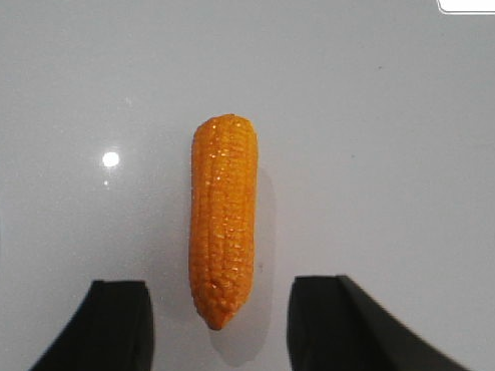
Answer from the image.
Measured across, the corn located at x=225, y=141 comes to 3.7 cm.
